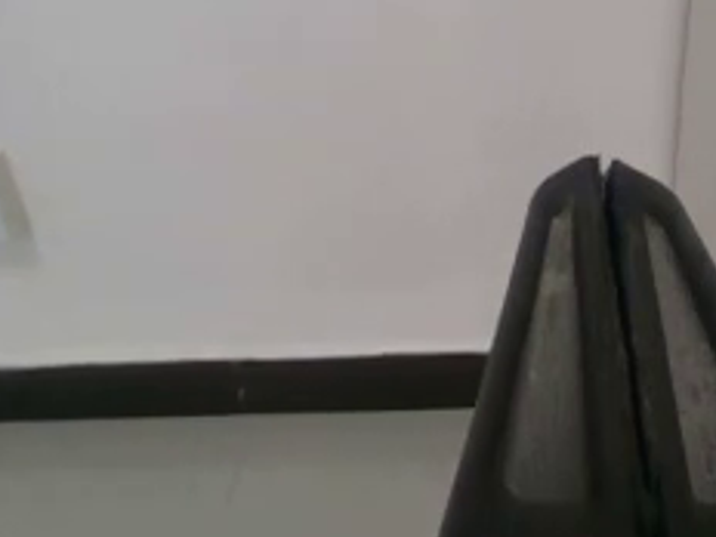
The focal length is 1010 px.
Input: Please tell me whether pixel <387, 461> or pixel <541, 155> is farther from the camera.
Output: pixel <387, 461>
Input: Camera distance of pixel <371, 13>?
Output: 65.1 cm
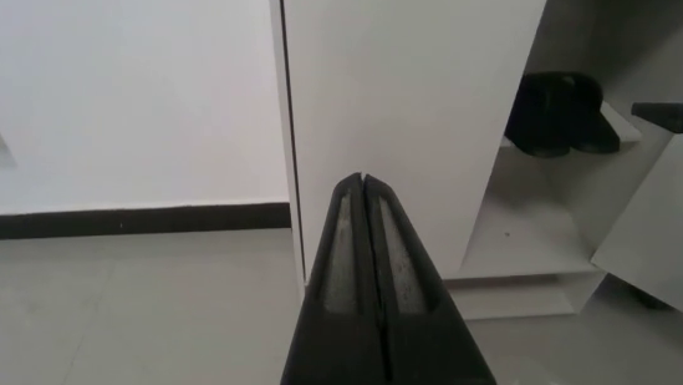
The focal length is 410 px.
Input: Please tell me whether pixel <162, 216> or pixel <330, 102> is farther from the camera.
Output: pixel <162, 216>
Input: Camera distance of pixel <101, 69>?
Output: 57.2 cm
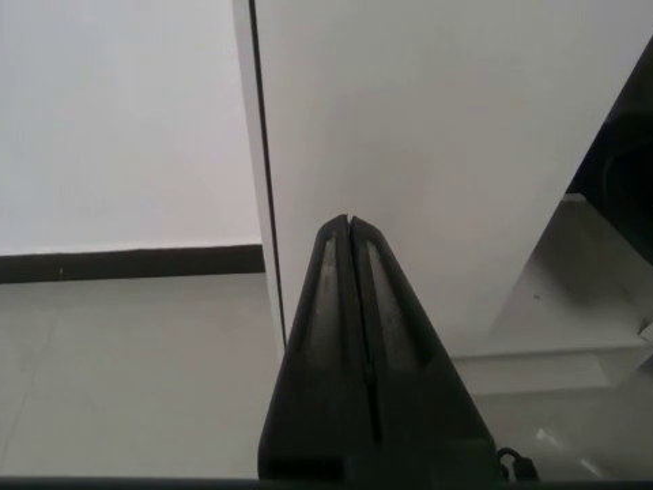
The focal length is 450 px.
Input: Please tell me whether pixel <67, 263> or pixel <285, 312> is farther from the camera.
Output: pixel <67, 263>
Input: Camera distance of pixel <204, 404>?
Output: 56.3 cm
